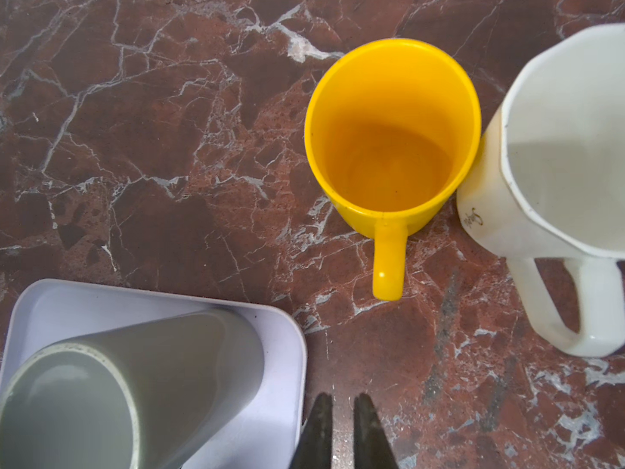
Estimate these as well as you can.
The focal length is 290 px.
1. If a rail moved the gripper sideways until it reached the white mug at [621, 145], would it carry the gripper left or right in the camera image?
right
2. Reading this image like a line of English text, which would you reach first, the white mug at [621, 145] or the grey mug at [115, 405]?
the grey mug
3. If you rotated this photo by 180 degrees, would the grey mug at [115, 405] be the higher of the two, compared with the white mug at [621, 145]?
yes
